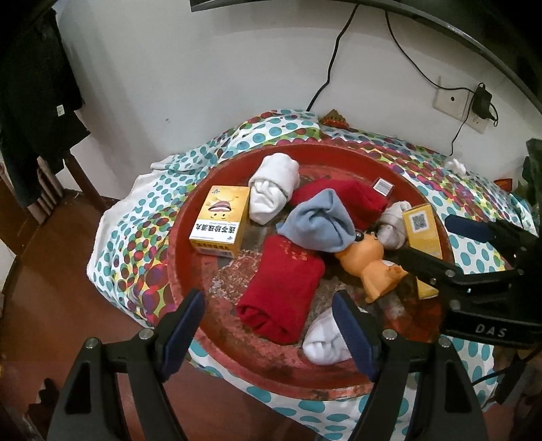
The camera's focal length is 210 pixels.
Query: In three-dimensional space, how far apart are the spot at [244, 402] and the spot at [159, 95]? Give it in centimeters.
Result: Looks like 108.8 cm.
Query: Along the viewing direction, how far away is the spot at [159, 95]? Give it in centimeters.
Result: The depth is 46.9 cm.
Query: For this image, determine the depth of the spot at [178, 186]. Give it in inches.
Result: I'd say 20.9 in.
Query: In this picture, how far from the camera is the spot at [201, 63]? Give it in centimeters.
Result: Around 37.2 cm.
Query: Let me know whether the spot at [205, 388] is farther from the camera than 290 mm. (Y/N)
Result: Y
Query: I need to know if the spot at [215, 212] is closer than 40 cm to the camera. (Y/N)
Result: Y
